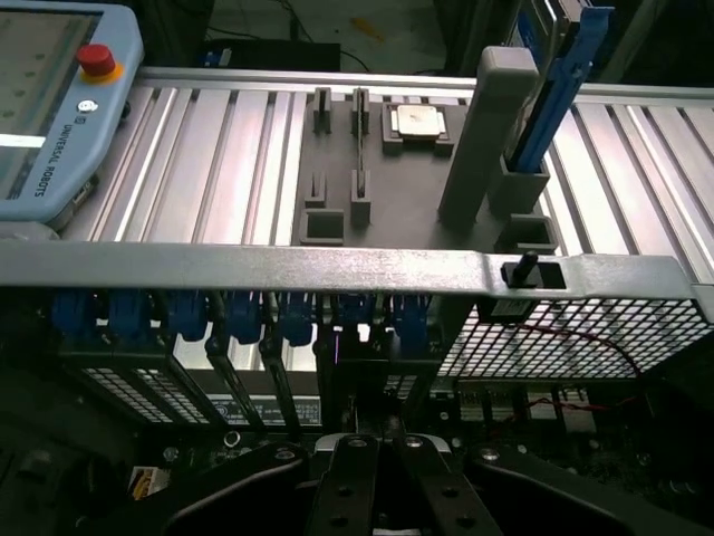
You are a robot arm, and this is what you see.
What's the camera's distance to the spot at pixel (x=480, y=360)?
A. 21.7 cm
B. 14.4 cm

A.

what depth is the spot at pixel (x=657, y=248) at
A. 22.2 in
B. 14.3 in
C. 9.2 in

B.

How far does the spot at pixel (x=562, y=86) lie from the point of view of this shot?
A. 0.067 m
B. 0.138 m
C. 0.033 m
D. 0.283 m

D.

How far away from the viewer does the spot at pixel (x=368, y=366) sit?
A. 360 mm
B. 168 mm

B.

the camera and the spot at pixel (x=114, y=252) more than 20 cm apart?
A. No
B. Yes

A.

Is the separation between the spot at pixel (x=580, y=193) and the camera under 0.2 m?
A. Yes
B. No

B.

